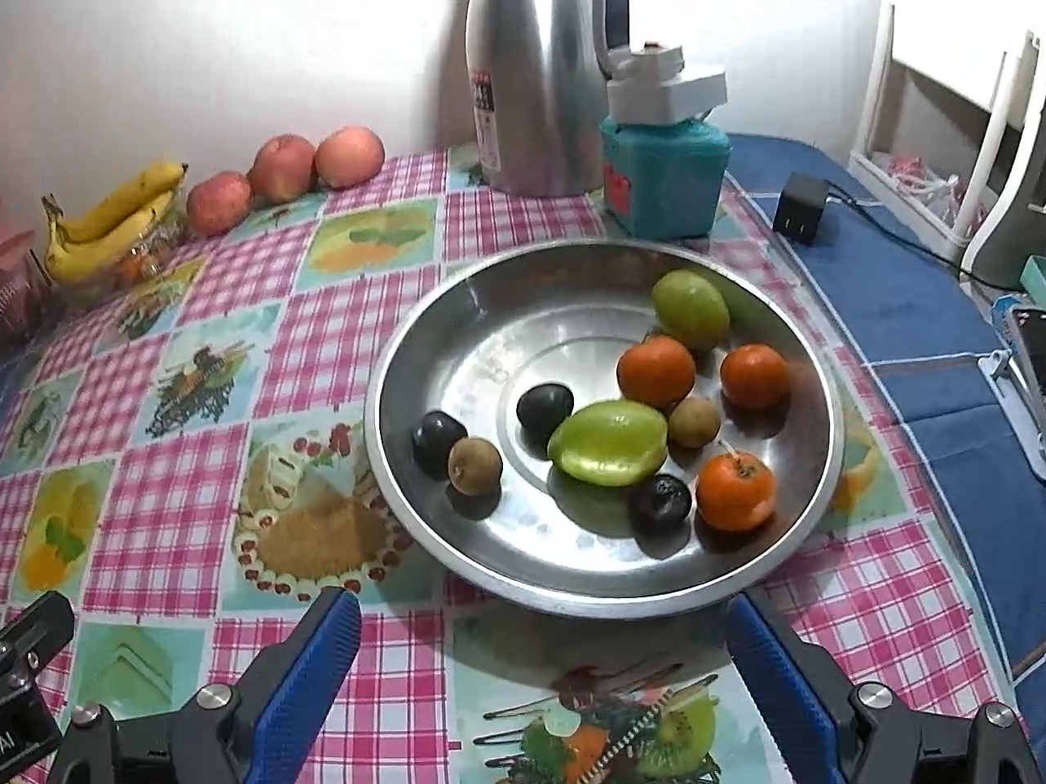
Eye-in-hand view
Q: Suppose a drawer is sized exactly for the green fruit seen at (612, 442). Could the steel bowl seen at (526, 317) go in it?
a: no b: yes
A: a
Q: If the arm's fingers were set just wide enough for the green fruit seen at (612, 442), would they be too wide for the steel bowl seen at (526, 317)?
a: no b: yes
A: a
